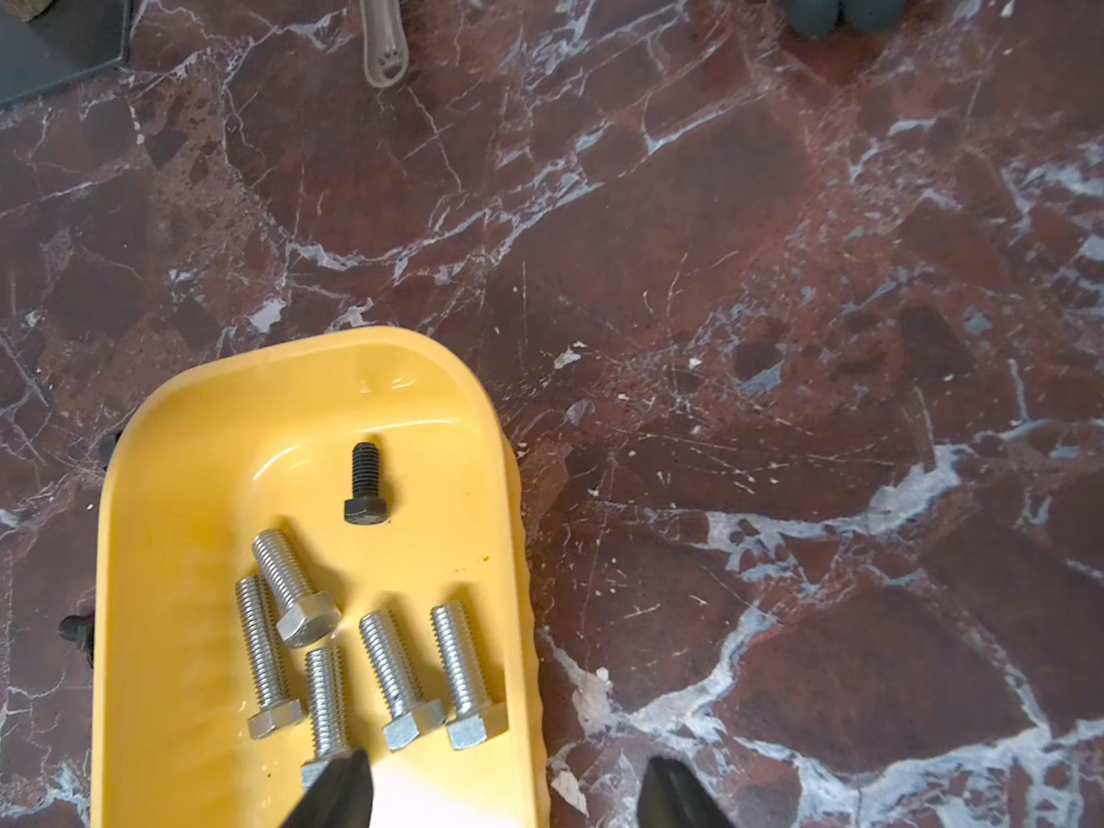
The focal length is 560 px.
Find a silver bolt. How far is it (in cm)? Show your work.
Location: (312, 614)
Opposite edges: (261, 533), (318, 640)
Size in the image = √((318 - 261)² + (640 - 533)²) = 121 px
True size ≈ 5.2 cm
Distance from the camera = focal length · true size / size in the image = 560 · 5.2 / 121 = 24.1 cm
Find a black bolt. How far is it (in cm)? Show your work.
Location: (367, 507)
Opposite edges: (365, 442), (365, 524)
Size in the image = 524 - 442 = 82 px
True size ≈ 3.4 cm
Distance from the camera = focal length · true size / size in the image = 560 · 3.4 / 82 = 23.2 cm
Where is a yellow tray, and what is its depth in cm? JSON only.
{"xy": [239, 441], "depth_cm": 25.7}
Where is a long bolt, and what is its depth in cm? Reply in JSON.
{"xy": [467, 688], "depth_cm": 21.5}
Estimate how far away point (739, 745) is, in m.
0.203
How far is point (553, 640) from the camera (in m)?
0.227
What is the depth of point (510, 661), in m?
0.163
